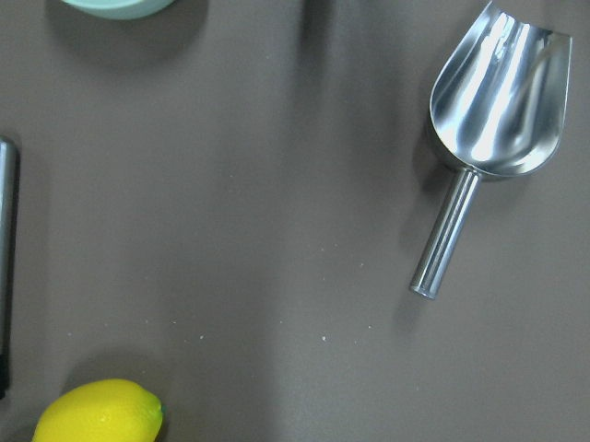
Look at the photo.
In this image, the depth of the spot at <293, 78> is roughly 0.347 metres.
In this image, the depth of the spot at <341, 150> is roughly 0.345 metres.
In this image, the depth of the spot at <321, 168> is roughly 0.345 metres.
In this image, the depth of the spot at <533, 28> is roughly 0.330 metres.
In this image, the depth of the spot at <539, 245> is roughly 0.339 metres.
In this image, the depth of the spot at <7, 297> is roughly 0.344 metres.
